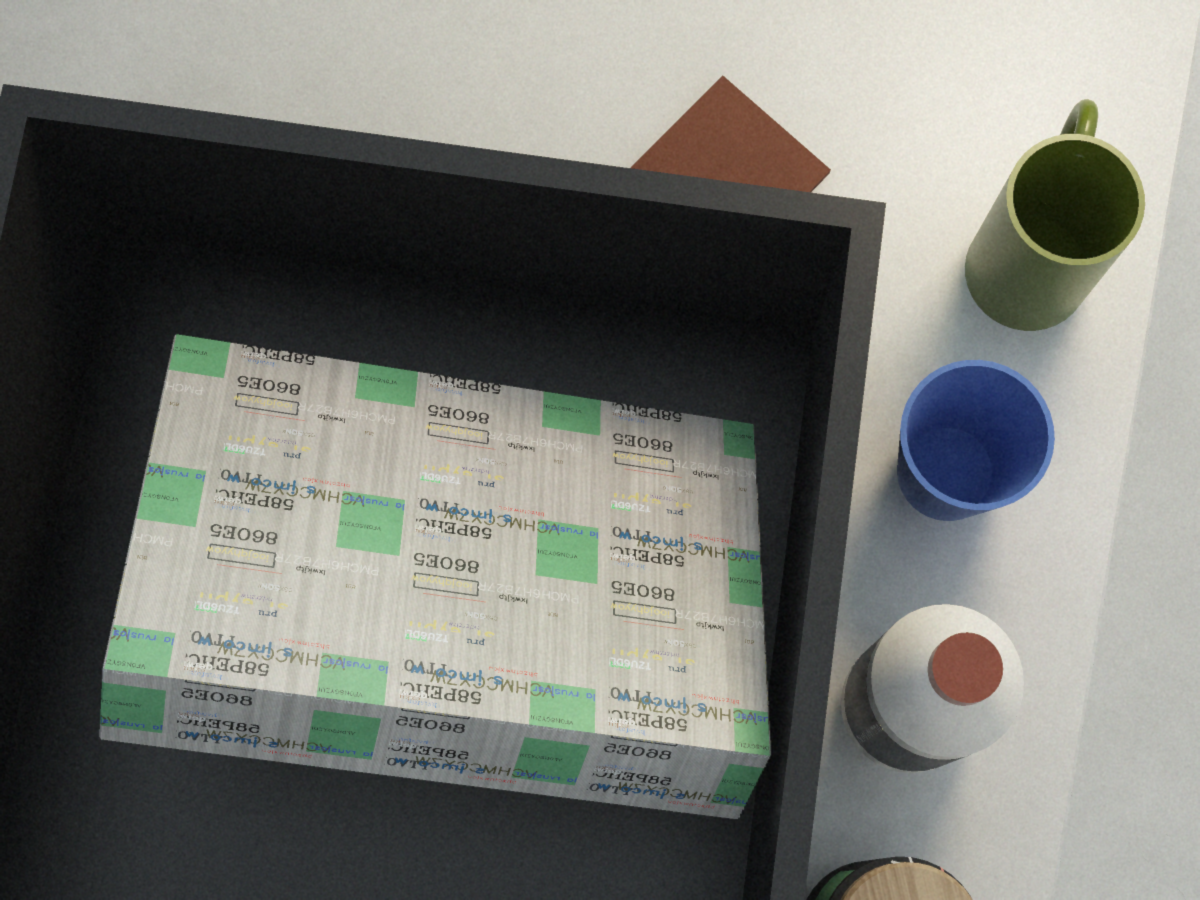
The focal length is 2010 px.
Question: please estimate depth for the cup at (972,440)
(a) 206.0 centimetres
(b) 407.8 centimetres
(c) 104.1 centimetres
(d) 52.6 centimetres
Answer: (c) 104.1 centimetres

Question: Could you check which is nearer to the camera, the mug at (1064,218) or the bottle at (933,690)?
(a) the bottle
(b) the mug
Answer: (a) the bottle

Question: How far is it from the mug at (1064,218) over to the bottle at (933,690)?
(a) 30.9 centimetres
(b) 44.9 centimetres
Answer: (a) 30.9 centimetres

Question: Of the box at (443,584) and point (354,110), which lies nearer to the camera?
(a) point (354,110)
(b) the box at (443,584)
Answer: (b) the box at (443,584)

Question: How far does point (276,5) sit from the cup at (972,440)?
(a) 94.6 centimetres
(b) 44.2 centimetres
Answer: (b) 44.2 centimetres

Question: I'd like the distance from the camera to point (447,297).
(a) 219.5 centimetres
(b) 105.9 centimetres
(c) 73.6 centimetres
(d) 152.5 centimetres
Answer: (b) 105.9 centimetres

Question: How do point (1004,678) and point (891,313) compare, which is closer to the camera?
(a) point (891,313)
(b) point (1004,678)
Answer: (b) point (1004,678)

Question: Depth reading at point (276,5)?
(a) 109.8 centimetres
(b) 35.2 centimetres
(c) 62.1 centimetres
(d) 194.1 centimetres
Answer: (a) 109.8 centimetres

